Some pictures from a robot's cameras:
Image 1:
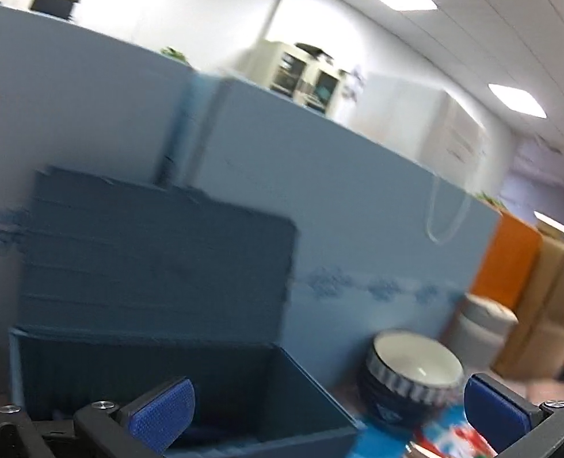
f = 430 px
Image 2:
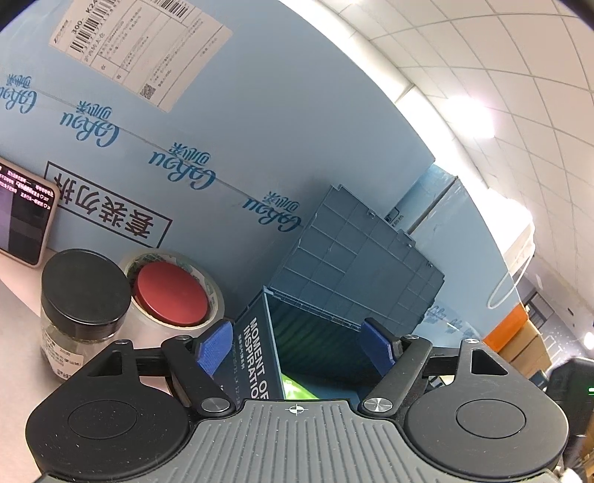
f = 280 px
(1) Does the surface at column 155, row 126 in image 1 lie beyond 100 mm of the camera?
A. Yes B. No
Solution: A. Yes
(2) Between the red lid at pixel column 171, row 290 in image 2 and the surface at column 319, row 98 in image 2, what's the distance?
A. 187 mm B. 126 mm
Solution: A. 187 mm
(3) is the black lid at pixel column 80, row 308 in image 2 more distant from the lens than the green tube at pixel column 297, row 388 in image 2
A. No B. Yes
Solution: A. No
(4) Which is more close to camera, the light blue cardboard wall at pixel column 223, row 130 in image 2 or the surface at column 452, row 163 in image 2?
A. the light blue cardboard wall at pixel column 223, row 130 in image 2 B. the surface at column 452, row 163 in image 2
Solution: A. the light blue cardboard wall at pixel column 223, row 130 in image 2
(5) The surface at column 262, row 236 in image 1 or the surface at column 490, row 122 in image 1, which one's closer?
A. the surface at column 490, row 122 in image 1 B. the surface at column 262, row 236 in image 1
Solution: B. the surface at column 262, row 236 in image 1
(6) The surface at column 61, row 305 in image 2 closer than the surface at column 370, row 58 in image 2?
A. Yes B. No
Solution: A. Yes
